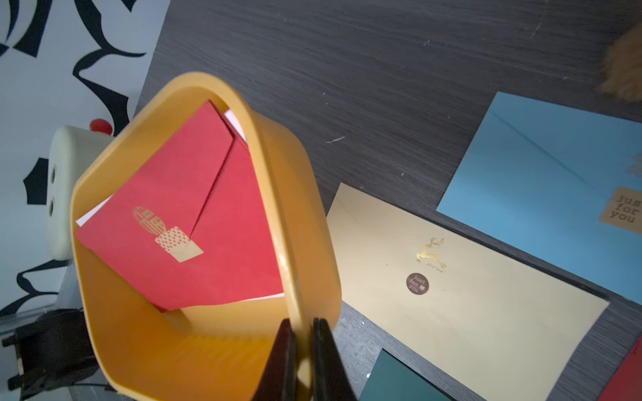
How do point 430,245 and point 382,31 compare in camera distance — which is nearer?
point 430,245

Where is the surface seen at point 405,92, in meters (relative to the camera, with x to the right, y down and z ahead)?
(0.097, -0.105, 0.232)

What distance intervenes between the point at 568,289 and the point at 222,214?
25.8 centimetres

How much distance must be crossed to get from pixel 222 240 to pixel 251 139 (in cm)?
7.9

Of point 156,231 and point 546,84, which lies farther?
point 546,84

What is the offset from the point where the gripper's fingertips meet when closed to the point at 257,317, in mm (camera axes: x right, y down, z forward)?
(-39, 27, 66)

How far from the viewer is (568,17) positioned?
179 millimetres

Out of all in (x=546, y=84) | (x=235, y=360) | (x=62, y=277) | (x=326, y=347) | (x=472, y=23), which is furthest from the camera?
(x=62, y=277)

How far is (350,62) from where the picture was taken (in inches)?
10.27

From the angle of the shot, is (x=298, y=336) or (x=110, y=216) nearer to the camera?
(x=298, y=336)

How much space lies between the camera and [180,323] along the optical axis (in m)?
0.20

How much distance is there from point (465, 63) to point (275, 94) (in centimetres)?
21.9

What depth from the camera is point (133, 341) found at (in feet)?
0.64

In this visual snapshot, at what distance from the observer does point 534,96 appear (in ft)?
0.61

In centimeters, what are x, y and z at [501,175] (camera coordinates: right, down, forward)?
(16.3, -2.1, 19.3)

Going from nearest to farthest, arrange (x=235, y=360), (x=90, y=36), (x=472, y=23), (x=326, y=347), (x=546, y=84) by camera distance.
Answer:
(x=326, y=347)
(x=235, y=360)
(x=546, y=84)
(x=472, y=23)
(x=90, y=36)

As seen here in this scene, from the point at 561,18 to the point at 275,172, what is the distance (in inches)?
10.48

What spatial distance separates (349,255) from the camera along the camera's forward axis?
0.821 feet

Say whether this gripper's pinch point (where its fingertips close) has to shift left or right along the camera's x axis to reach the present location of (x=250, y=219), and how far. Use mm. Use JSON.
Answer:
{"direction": "left", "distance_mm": 35}

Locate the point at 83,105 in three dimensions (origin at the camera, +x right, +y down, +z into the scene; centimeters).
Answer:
(-47.3, -18.6, 46.4)

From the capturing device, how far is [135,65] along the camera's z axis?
48.4 centimetres

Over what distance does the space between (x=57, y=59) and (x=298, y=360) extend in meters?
0.64

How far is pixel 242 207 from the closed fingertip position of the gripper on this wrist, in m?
0.07

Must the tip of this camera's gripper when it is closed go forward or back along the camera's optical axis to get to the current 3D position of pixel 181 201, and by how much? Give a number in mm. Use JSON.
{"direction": "forward", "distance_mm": 39}

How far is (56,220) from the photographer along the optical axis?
354 mm

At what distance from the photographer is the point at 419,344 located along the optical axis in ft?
0.70

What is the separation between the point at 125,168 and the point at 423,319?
27.2 cm
